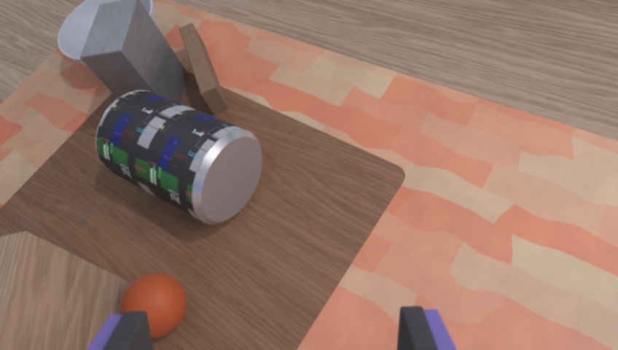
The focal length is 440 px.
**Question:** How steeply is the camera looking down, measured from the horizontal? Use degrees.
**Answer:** 58

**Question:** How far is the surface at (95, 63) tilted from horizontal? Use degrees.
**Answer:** 90

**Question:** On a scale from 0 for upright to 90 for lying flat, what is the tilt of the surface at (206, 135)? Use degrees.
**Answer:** 75

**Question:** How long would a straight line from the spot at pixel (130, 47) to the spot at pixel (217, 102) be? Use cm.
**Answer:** 8.3

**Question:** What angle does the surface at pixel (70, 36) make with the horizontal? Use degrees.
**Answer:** 70

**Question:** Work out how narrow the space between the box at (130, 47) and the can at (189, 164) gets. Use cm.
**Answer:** 0.7

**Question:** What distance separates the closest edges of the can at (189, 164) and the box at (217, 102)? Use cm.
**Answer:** 2.1

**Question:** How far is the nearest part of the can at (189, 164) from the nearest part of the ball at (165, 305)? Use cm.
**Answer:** 4.3

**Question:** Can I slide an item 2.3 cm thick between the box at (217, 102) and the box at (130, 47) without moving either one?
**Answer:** no

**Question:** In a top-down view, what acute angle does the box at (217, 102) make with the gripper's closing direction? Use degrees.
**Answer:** 70

